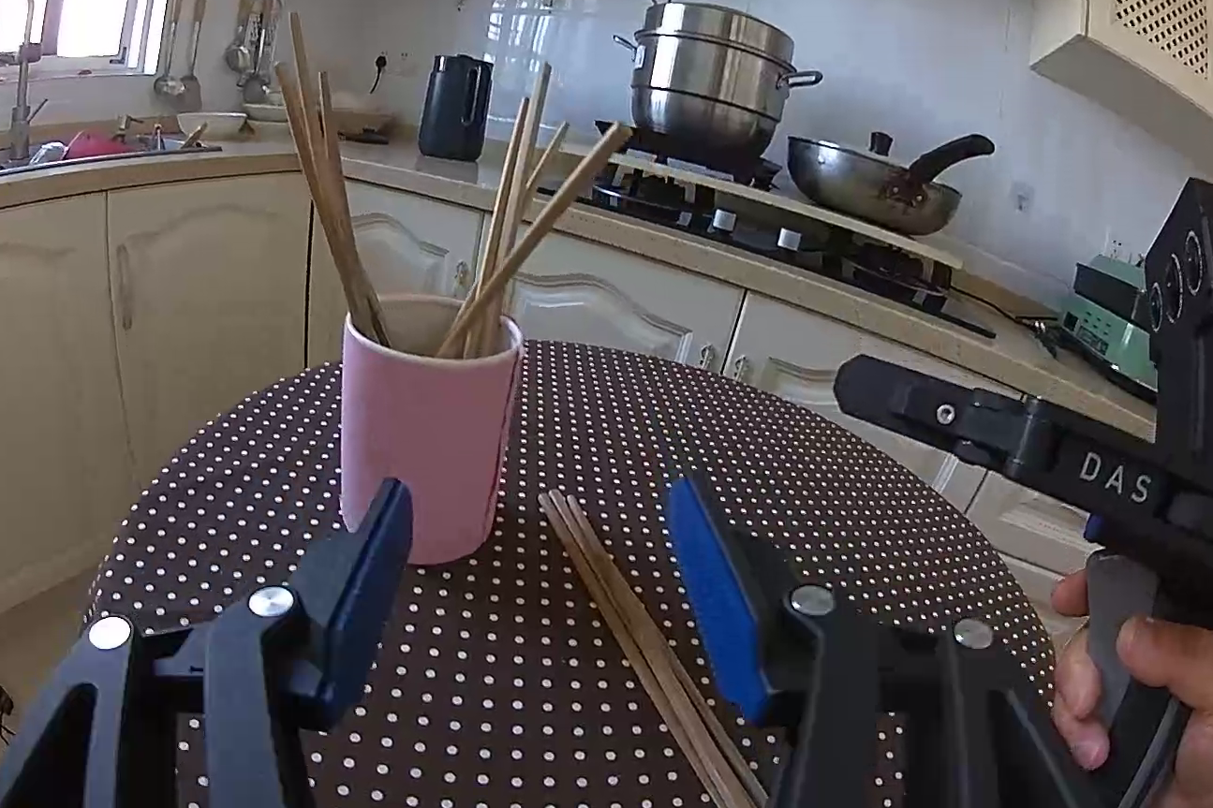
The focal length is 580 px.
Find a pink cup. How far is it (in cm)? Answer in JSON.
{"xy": [421, 419], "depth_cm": 22.4}
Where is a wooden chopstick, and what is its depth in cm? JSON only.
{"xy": [494, 285], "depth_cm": 26.2}
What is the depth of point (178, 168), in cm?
74.4
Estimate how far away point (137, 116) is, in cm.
105.2
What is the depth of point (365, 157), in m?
1.005
